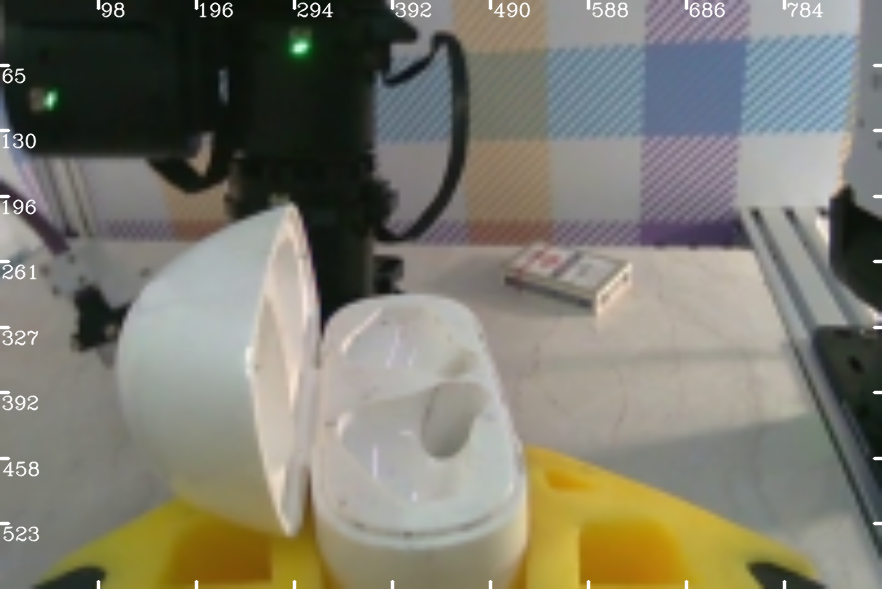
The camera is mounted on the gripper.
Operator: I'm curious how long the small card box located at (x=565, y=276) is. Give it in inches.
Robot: 3.8 in
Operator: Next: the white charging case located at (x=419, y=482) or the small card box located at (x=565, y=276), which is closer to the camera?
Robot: the white charging case
